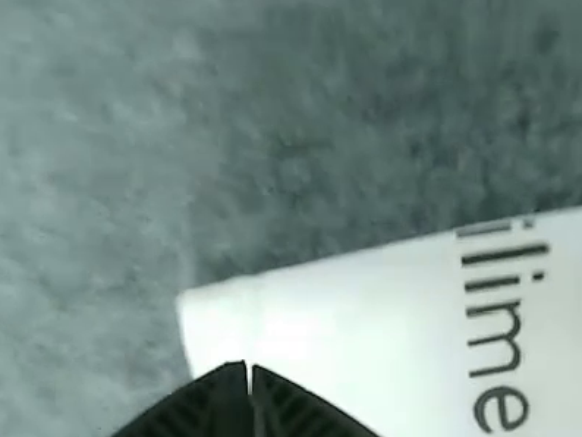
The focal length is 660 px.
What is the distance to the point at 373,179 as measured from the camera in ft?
0.513

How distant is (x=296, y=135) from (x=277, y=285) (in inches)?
1.43

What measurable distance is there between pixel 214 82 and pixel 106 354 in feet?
0.238

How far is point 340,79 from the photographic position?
155mm

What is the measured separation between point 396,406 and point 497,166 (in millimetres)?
63

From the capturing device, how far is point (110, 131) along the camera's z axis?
160mm

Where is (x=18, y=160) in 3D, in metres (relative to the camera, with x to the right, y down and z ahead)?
(-0.066, -0.014, 0.162)

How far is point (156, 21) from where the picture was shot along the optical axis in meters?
0.156

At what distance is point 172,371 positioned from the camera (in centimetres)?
16.5

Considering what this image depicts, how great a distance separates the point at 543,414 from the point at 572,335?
2.1 centimetres

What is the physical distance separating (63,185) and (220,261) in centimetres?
4.2

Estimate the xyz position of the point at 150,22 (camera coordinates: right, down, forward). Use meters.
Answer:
(-0.032, -0.045, 0.157)

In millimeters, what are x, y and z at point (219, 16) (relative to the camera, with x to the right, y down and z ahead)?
(-16, -46, 155)

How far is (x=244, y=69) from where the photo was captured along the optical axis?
15.6cm

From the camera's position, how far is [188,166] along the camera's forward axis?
6.28 inches

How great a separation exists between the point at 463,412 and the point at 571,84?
8.1 cm

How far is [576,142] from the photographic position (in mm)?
152

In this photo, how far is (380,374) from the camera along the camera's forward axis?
0.161 meters
